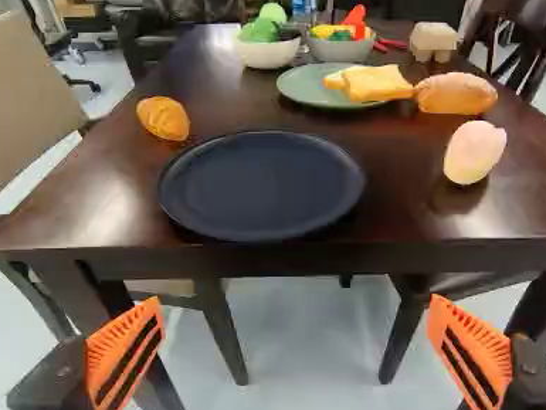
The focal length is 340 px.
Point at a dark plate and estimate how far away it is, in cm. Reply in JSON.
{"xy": [261, 185], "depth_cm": 41.8}
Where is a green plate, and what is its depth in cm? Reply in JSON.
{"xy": [305, 87], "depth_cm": 68.8}
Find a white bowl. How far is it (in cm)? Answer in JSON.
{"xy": [267, 56], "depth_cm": 76.5}
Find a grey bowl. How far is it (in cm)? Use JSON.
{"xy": [342, 50], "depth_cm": 76.5}
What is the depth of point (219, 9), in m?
2.76
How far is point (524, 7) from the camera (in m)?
0.81
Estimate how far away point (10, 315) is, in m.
1.11
